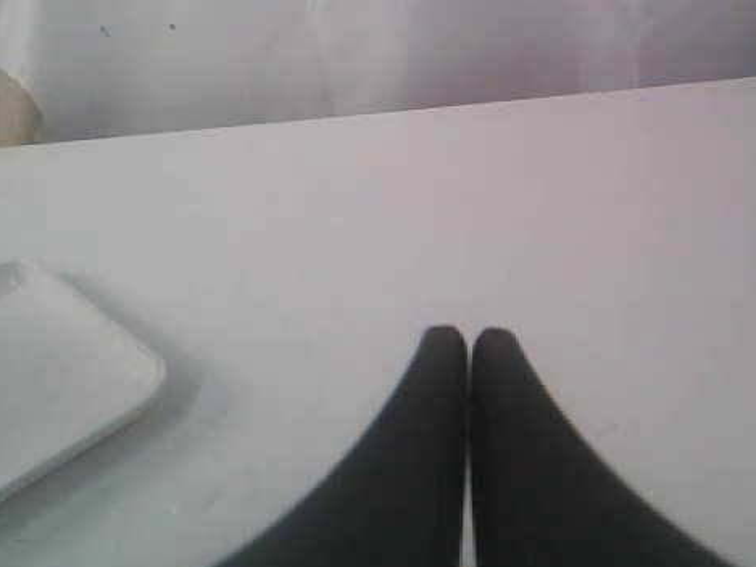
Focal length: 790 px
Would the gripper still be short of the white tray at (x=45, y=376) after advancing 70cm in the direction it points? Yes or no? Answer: No.
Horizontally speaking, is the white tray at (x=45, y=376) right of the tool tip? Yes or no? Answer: No.
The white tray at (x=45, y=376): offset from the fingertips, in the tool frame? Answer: Left 23.1cm, down 18.1cm, forward 29.2cm.
